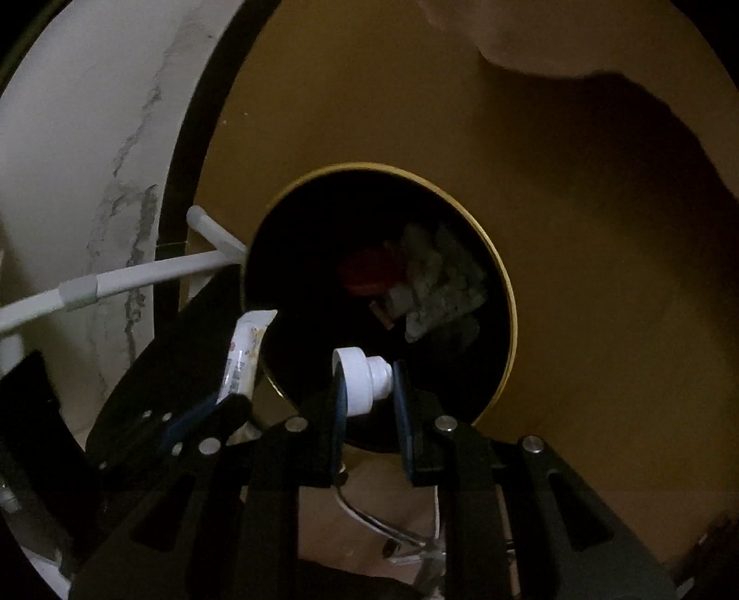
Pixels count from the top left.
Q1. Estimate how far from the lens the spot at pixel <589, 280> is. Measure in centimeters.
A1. Looks like 36.6 centimeters.

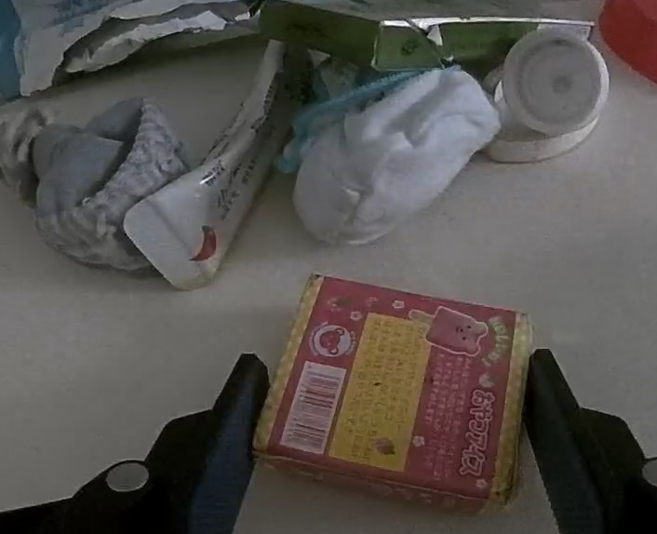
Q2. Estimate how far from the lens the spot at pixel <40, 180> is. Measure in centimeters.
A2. Looks like 14.3 centimeters.

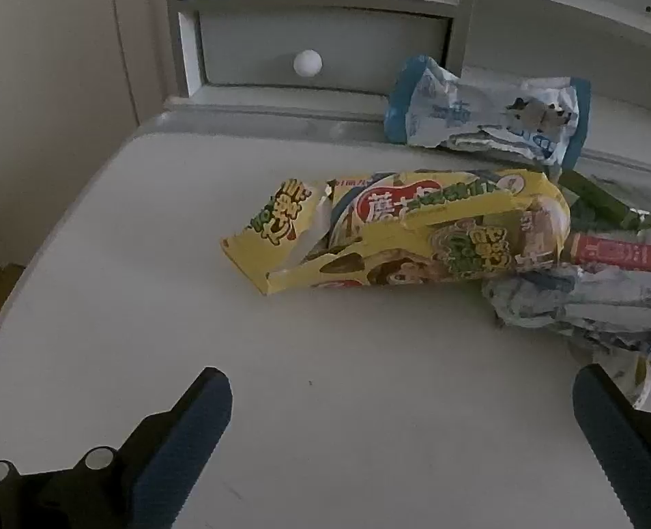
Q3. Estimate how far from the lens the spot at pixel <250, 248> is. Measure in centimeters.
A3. Looks like 21.1 centimeters.

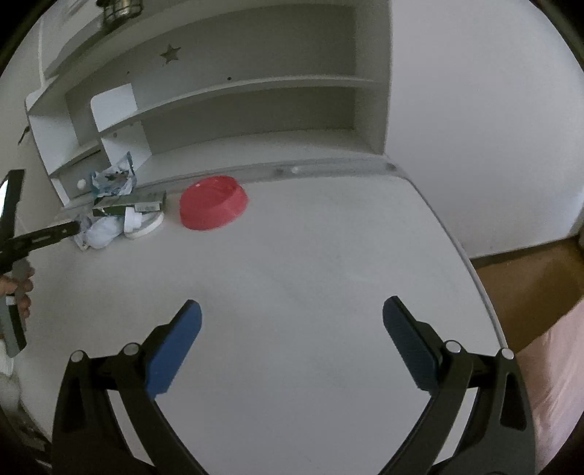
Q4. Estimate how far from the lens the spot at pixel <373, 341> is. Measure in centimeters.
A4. Looks like 14.7 centimeters.

